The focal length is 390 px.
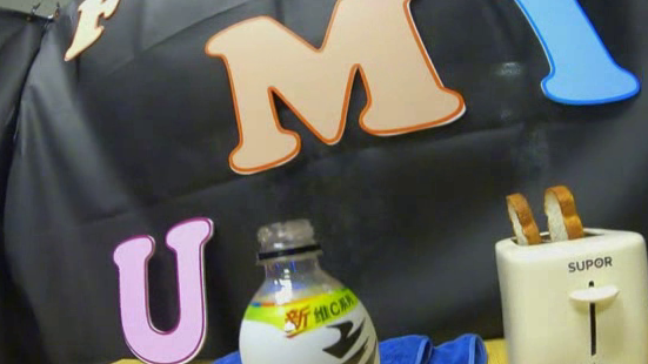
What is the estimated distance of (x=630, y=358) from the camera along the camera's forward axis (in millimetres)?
187

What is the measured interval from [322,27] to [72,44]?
0.82 m

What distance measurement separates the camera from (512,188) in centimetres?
47.3

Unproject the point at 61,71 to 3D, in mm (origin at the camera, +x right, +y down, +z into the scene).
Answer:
(-752, -429, 864)

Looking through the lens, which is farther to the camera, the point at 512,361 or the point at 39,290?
the point at 39,290

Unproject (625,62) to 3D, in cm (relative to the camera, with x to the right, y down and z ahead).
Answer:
(43.9, -24.8, 41.1)

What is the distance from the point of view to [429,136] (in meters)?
0.51

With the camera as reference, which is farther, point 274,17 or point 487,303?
point 274,17

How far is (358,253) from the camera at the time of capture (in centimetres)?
53.5

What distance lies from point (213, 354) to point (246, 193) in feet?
1.07

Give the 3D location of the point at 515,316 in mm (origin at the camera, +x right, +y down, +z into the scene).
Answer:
(154, 114, 252)

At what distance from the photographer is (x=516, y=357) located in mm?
242

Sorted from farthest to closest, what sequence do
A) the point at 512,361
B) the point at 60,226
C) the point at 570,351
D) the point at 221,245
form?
the point at 60,226 > the point at 221,245 > the point at 512,361 > the point at 570,351

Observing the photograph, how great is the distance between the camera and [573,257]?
0.22 m

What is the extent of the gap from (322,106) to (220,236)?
0.30 m

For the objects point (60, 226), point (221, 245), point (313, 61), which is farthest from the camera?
point (60, 226)

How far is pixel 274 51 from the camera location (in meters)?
0.56

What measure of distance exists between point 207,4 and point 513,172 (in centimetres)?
65.9

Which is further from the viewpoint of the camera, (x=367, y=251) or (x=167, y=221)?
(x=167, y=221)

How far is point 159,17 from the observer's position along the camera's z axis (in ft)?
2.33

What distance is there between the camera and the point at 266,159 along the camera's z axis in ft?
1.83

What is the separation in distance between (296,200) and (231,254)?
6.43 inches

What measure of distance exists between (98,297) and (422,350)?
2.352 ft
